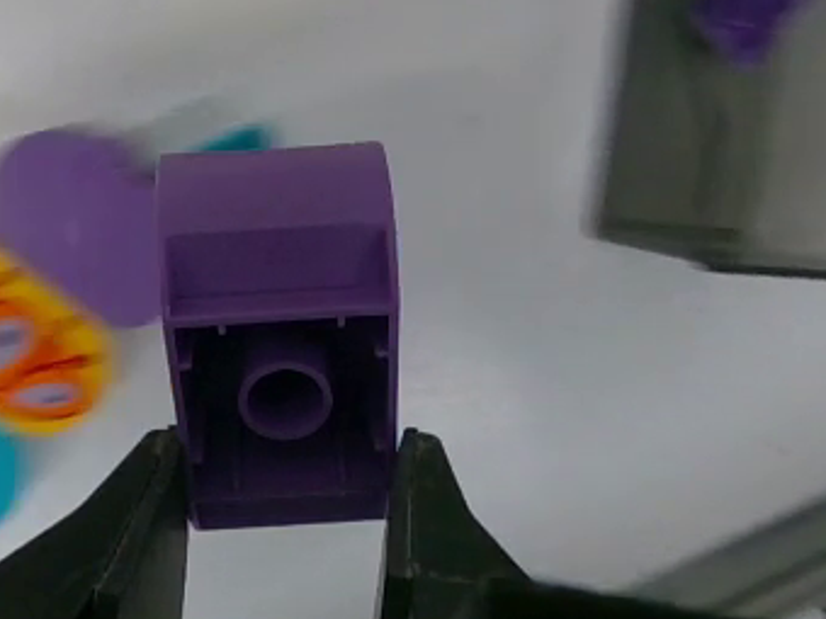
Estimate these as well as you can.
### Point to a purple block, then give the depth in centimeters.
(x=285, y=311), 12 cm

